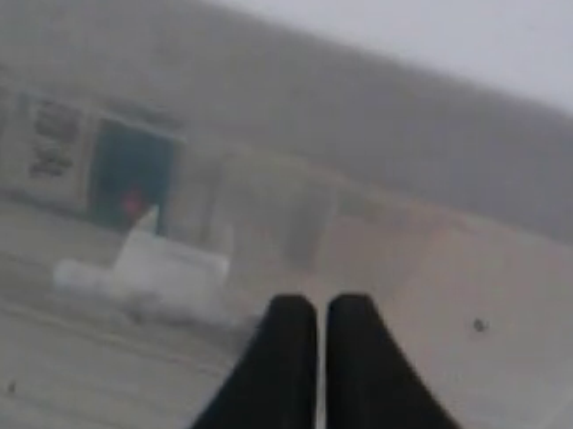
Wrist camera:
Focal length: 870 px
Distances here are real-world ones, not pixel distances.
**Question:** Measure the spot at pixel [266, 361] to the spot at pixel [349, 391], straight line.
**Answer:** 0.4 inches

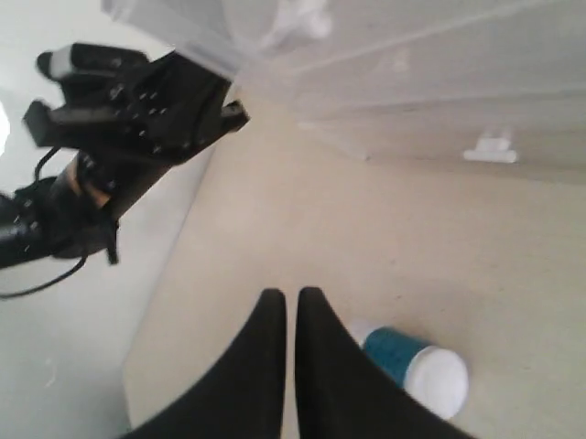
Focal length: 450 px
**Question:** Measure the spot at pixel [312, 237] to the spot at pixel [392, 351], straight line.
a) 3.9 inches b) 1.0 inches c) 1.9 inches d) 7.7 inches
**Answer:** d) 7.7 inches

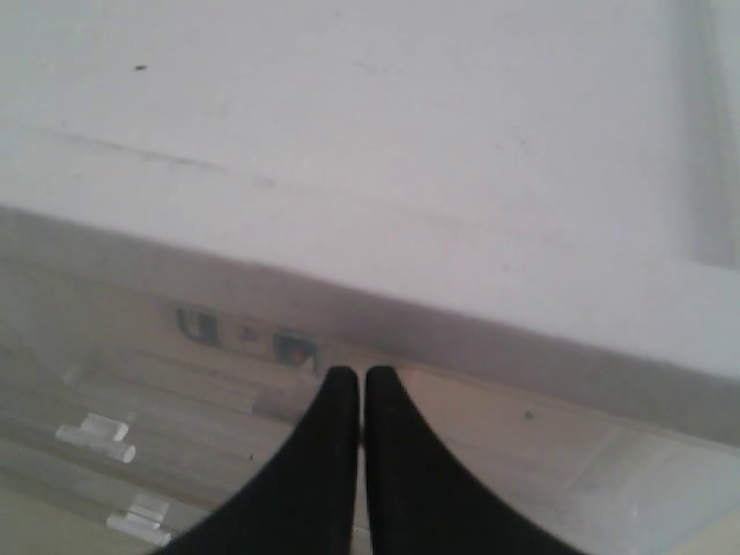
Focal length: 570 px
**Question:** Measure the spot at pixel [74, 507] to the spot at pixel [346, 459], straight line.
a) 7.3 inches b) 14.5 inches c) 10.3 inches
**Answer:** c) 10.3 inches

